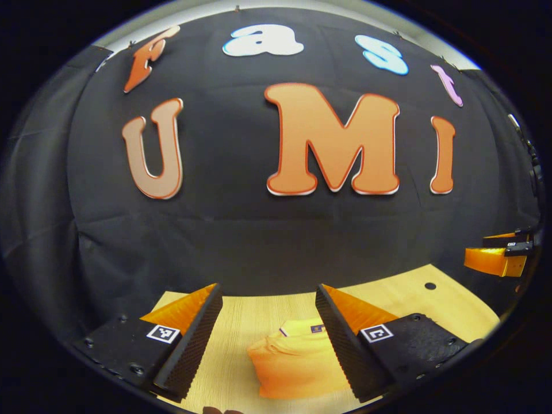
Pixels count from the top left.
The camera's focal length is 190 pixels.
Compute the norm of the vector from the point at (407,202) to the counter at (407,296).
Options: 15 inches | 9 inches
15 inches
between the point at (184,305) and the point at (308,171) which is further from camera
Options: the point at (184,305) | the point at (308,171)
the point at (308,171)
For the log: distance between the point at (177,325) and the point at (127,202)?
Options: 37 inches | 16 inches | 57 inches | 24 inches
24 inches
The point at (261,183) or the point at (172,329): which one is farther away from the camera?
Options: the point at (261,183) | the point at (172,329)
the point at (261,183)
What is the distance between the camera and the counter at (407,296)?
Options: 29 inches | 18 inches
18 inches
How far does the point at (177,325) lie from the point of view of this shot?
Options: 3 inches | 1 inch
3 inches
